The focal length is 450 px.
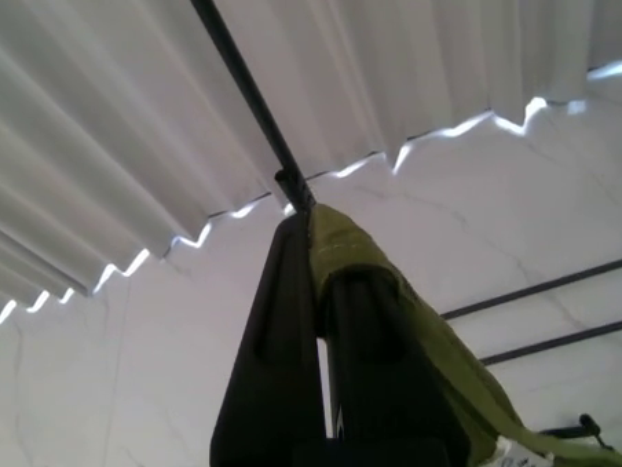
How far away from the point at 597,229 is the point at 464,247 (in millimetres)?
328

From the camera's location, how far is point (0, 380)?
1667 millimetres

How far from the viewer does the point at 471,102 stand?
1.512 metres

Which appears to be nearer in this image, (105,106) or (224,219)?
(105,106)

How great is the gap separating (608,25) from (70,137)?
1.615 metres

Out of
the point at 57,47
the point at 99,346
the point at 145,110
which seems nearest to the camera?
the point at 57,47

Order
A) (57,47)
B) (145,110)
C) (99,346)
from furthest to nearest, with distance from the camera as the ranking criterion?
(99,346), (145,110), (57,47)

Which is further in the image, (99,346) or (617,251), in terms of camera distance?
(99,346)

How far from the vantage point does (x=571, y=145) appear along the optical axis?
1.396 m

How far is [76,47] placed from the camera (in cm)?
114.2

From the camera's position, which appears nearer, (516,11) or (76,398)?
(516,11)

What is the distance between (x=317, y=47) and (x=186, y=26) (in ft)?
1.205

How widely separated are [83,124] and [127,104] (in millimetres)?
145

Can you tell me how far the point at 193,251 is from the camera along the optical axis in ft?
5.597

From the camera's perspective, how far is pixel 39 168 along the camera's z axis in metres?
1.351

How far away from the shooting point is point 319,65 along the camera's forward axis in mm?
1321

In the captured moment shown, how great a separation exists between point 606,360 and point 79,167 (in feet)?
5.036

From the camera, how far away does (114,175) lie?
4.758 ft

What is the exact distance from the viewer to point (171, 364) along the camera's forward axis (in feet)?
4.736

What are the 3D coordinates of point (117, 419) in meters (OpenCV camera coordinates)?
(-0.630, 0.608, 1.393)

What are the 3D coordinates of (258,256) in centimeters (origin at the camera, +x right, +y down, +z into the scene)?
(-18.7, 8.2, 155.7)

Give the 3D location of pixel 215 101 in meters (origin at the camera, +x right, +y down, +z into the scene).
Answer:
(-0.285, -0.393, 1.306)

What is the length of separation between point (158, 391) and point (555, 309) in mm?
1169
